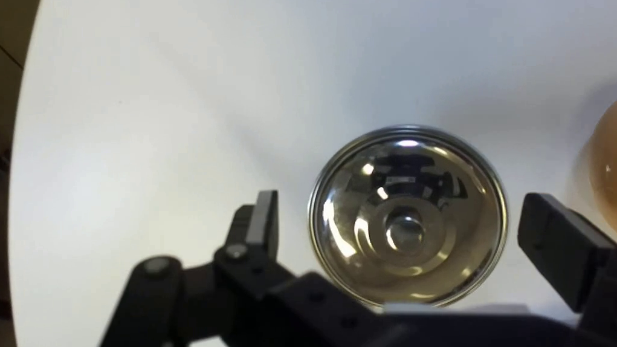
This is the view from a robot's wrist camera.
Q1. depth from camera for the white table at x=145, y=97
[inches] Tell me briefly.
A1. The white table at x=145, y=97 has a depth from the camera of 9.1 inches.

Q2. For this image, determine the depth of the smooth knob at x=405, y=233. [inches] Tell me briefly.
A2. In this image, the depth of the smooth knob at x=405, y=233 is roughly 8.6 inches.

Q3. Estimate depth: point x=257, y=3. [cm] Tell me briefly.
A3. Point x=257, y=3 appears at a camera distance of 20.9 centimeters.

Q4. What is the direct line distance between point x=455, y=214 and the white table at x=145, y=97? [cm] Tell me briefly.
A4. Measured in 3D, the distance from point x=455, y=214 to the white table at x=145, y=97 is 16.8 centimeters.

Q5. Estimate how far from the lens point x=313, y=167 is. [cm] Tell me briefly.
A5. Point x=313, y=167 is at a depth of 22.4 centimeters.

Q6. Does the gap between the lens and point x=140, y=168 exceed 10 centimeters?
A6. Yes

